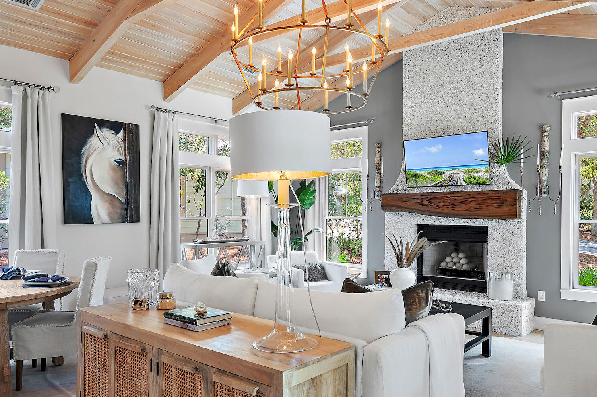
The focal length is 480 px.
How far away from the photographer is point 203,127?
6654 millimetres

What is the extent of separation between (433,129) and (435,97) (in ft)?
1.27

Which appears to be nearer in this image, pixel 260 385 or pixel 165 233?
pixel 260 385

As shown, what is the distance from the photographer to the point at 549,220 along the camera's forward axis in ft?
17.2

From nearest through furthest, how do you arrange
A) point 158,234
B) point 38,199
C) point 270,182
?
point 38,199
point 158,234
point 270,182

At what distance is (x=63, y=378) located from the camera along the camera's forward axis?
3618 millimetres

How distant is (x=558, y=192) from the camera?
17.1 ft

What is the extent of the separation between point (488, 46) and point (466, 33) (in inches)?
19.8

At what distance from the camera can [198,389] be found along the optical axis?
193cm

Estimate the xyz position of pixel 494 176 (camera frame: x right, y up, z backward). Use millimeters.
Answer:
(2256, 245, -5482)

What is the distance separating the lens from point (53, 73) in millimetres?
5061

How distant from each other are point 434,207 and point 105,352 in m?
4.40

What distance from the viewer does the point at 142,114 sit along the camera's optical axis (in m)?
5.84

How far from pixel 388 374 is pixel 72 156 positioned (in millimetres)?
4394

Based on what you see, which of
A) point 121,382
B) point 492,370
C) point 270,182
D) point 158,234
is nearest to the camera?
point 121,382

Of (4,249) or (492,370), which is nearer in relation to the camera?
(492,370)

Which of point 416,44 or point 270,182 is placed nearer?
point 416,44

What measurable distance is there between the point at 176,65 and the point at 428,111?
315 cm

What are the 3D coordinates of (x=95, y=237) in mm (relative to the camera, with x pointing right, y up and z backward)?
(-2272, -445, -5326)

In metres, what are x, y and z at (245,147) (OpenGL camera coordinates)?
(-0.20, 0.19, -1.84)

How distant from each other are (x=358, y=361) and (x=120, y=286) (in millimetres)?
4188

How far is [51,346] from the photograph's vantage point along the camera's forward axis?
136 inches

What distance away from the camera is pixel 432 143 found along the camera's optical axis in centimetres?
590
